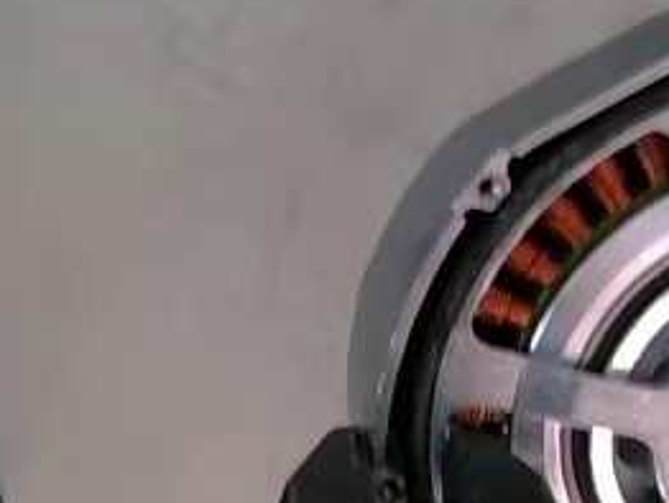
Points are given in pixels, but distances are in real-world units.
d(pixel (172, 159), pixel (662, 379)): 0.171 m
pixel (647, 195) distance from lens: 0.097 m
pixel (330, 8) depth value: 0.242 m
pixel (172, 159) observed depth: 0.248 m
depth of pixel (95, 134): 0.254 m
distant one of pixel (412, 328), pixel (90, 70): pixel (90, 70)
